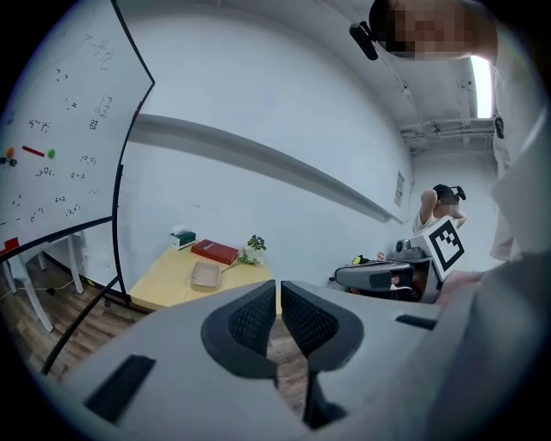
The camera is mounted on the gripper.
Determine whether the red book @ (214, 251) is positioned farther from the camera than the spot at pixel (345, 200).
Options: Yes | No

No

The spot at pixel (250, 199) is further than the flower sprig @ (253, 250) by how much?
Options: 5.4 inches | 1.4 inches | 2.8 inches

5.4 inches

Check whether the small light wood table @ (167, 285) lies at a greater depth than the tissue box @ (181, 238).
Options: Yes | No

No

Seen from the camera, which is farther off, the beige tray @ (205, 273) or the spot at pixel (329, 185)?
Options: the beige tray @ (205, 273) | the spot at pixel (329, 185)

the spot at pixel (329, 185)

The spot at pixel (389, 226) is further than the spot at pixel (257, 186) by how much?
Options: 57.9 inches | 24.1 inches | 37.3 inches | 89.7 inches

37.3 inches

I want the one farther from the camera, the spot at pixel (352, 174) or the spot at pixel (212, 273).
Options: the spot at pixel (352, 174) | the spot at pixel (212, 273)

the spot at pixel (352, 174)

